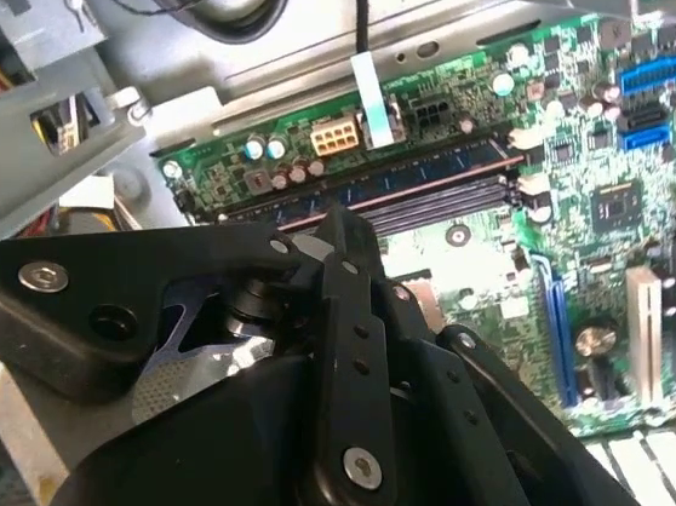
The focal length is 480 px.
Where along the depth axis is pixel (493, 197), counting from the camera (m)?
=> 0.21 metres
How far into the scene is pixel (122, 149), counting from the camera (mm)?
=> 190 millimetres
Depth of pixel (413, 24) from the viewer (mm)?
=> 197 millimetres
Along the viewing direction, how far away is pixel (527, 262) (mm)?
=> 236 millimetres
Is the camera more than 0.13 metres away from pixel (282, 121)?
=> Yes
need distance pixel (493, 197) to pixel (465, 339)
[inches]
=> 4 inches
